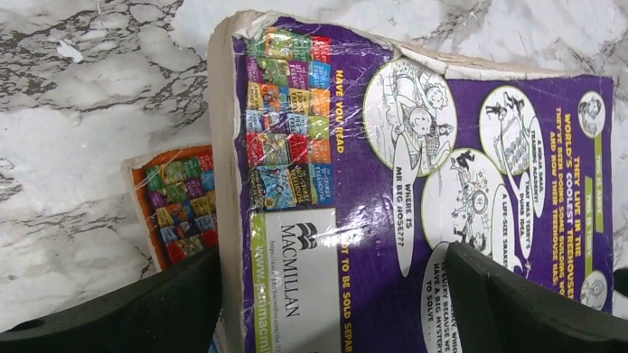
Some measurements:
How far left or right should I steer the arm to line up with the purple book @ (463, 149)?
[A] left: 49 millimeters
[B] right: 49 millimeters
[B]

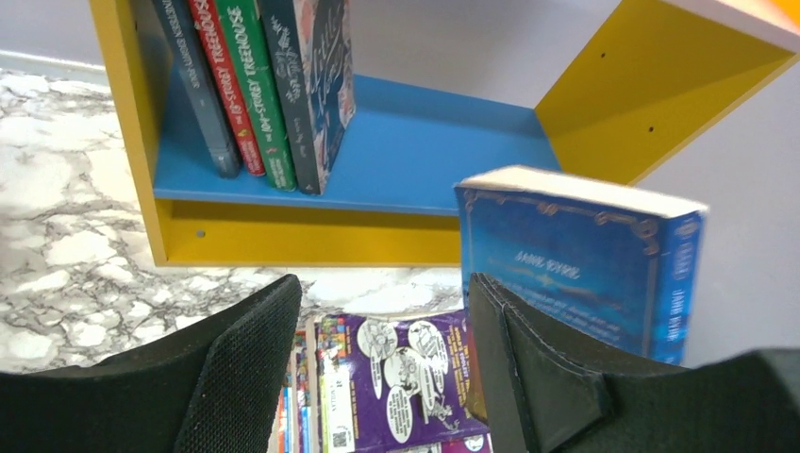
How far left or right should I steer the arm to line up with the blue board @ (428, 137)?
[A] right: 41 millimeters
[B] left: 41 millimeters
[A]

